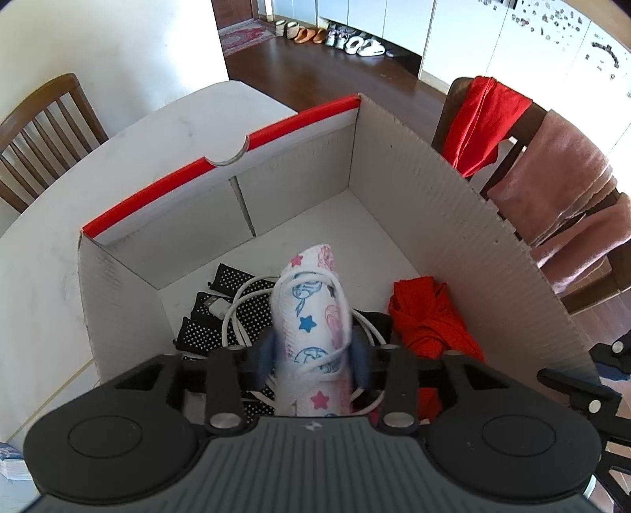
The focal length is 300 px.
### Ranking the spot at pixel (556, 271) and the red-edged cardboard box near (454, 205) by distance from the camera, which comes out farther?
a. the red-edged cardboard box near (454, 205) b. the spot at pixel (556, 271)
b

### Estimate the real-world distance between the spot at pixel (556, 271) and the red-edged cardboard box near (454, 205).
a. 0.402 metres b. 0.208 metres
a

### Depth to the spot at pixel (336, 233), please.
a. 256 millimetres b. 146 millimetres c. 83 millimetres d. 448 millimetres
a

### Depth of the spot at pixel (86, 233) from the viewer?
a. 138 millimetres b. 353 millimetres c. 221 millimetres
a

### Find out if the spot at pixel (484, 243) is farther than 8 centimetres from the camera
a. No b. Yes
b

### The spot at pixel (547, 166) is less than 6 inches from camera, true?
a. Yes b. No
b

